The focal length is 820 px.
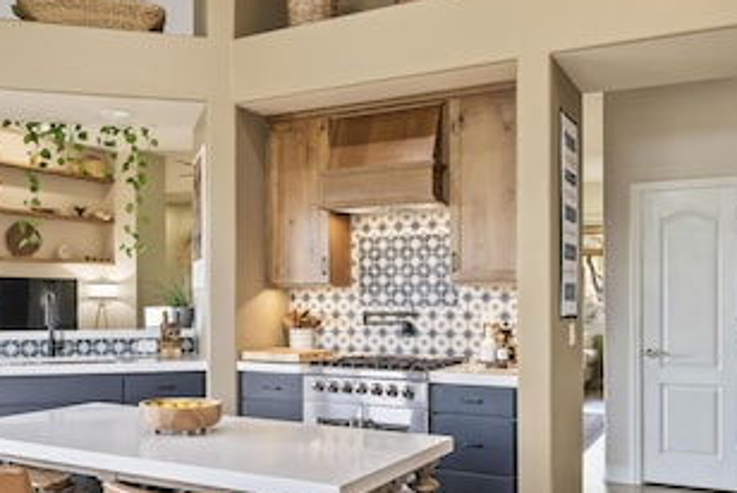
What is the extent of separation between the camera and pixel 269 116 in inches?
204

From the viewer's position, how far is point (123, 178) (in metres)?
8.93

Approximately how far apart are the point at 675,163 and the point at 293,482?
4.36m

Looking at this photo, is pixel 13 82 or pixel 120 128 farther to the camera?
pixel 120 128

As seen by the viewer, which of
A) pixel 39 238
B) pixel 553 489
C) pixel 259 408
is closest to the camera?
pixel 553 489

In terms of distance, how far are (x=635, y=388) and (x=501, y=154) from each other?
220 cm

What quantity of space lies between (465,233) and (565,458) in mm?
1330

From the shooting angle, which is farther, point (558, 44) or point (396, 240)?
point (396, 240)

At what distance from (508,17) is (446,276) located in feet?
5.39

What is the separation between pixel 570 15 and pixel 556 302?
1372 mm

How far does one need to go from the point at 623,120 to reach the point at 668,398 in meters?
1.95

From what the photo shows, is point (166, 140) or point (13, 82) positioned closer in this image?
point (13, 82)

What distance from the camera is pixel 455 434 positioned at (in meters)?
4.27

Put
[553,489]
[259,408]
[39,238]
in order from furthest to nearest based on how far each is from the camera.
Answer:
[39,238] → [259,408] → [553,489]

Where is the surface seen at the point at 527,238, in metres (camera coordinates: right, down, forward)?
(0.77, -0.04, 4.07)

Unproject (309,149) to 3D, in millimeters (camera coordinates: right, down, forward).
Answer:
(-367, -591, 5087)

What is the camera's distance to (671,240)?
5.71 m

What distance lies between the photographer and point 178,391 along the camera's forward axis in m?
4.90

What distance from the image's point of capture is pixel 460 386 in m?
4.28

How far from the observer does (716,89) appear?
5.60 metres

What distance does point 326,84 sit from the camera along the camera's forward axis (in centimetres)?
458

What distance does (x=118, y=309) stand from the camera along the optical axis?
28.7 ft

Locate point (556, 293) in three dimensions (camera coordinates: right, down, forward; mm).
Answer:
(922, 236, 4096)
